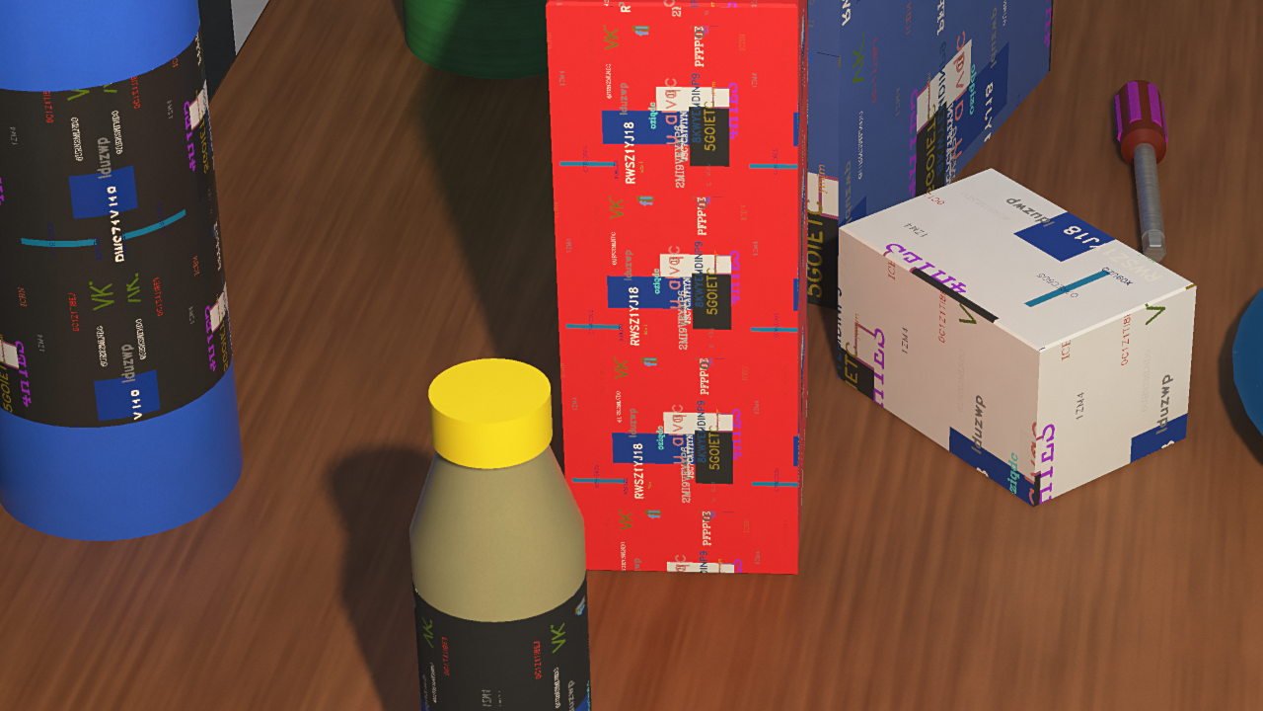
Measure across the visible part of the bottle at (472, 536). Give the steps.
Physical span ≈ 4.3 cm
Endpoints: (409, 539), (583, 533)
Span in pixels = √((583 - 409)² + (539 - 533)²) = 174 px
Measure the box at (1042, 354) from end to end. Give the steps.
Physical span ≈ 12.2 cm
Endpoints: (839, 238), (1185, 436)
Span in pixels = √((1185 - 839)² + (436 - 238)²) = 399 px
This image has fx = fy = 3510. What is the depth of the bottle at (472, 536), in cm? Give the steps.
Depth = focal length × physical span / span in pixels = 3510 × 4.3 / 174 = 86.7 cm
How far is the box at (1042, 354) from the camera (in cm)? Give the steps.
Depth = focal length × physical span / span in pixels = 3510 × 12.2 / 399 = 107.3 cm
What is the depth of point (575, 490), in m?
1.010
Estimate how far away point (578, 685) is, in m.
0.894
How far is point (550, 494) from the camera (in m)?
0.865
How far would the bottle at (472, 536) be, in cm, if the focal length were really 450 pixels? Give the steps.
Depth = focal length × physical span / span in pixels = 450 × 4.3 / 174 = 11.1 cm
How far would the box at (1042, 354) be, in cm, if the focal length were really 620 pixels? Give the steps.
Depth = focal length × physical span / span in pixels = 620 × 12.2 / 399 = 19.0 cm
